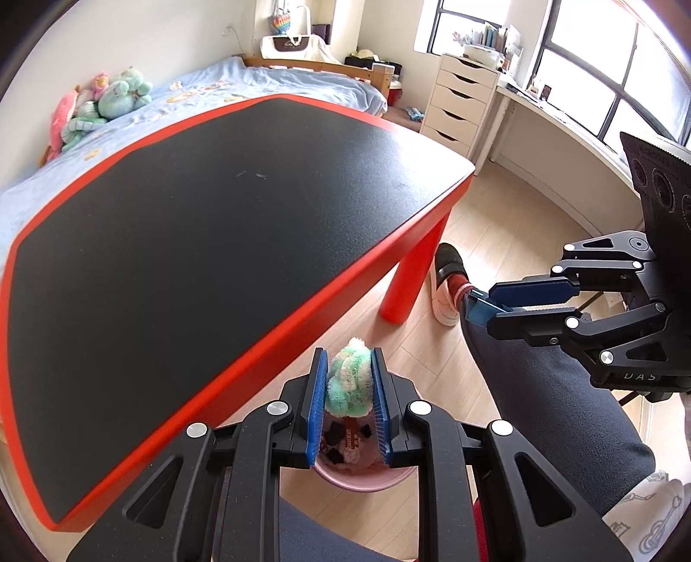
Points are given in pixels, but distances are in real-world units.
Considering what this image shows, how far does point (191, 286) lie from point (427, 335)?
657 millimetres

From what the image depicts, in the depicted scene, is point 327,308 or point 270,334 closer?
point 270,334

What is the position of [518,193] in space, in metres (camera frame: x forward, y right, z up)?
(1.399, 1.115, 0.649)

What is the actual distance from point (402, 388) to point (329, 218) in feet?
0.587

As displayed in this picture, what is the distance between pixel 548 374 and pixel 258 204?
0.389 meters

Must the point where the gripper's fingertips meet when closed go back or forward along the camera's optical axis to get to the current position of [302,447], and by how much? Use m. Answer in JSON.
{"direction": "back", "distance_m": 0.063}

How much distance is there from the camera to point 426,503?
46 mm

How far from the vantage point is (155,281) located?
172 millimetres

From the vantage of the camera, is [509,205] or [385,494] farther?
[509,205]

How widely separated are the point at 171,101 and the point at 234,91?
0.998 feet

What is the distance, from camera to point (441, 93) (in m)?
1.130

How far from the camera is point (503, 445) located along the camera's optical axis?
56 mm

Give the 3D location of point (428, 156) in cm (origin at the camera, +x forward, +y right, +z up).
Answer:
(34.8, 11.9, 20.4)

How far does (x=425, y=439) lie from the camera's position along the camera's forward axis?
67 millimetres

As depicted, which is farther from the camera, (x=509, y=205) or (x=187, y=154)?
(x=509, y=205)

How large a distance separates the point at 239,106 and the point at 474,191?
4.119ft

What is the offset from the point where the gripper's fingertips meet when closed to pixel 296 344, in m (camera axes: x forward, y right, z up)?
(0.054, -0.037, -0.002)

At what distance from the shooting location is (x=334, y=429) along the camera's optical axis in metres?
0.526

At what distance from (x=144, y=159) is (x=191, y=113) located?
1.647 ft

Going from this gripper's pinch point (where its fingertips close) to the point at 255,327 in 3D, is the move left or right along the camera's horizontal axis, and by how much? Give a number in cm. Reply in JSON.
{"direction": "left", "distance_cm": 6.0}

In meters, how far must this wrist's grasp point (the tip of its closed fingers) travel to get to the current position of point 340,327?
0.581

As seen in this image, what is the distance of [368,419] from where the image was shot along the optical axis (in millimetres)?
544

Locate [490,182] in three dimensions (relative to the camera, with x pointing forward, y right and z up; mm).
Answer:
(1389, 884, 691)

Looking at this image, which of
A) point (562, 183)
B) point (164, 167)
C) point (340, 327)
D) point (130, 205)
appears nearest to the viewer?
point (130, 205)

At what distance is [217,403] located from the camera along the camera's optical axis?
0.142 metres

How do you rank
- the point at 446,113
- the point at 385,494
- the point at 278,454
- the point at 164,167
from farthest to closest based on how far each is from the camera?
the point at 446,113
the point at 385,494
the point at 164,167
the point at 278,454

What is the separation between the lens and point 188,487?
0.137ft
